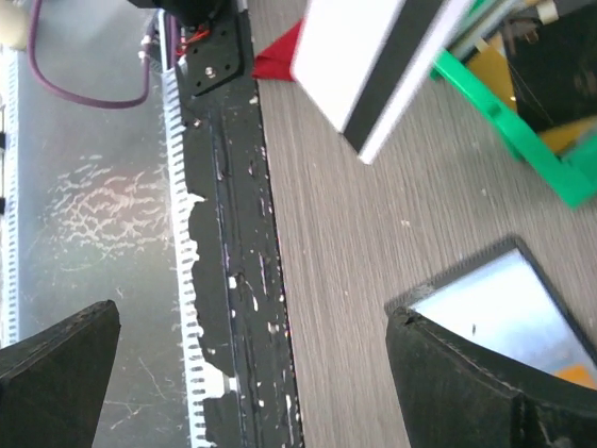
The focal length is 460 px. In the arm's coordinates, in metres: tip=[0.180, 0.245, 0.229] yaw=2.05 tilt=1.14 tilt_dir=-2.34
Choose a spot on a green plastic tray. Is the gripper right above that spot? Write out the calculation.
Green plastic tray: pixel (579, 172)
Spot straight below the gripper: (429, 329)
Error right in the picture ≈ 0.098 m
Error up in the picture ≈ 0.082 m
Picture right, in the arm's axes = (cos(yaw), sin(yaw)) = (cos(2.05), sin(2.05)) = (-0.461, 0.887)
Picture up, in the arm's axes = (-sin(yaw), cos(yaw)) = (-0.887, -0.461)
Move = error right × picture right + error up × picture up = 0.098 × (-0.461, 0.887) + 0.082 × (-0.887, -0.461) = (-0.118, 0.049) m
Goal = tip + move = (0.180, 0.245) + (-0.118, 0.049) = (0.062, 0.294) m
Length of the move = √((-0.118)² + 0.049²) = 0.128 m
Lined up (within 0.02 m)? 0.128 ≥ 0.02, so no
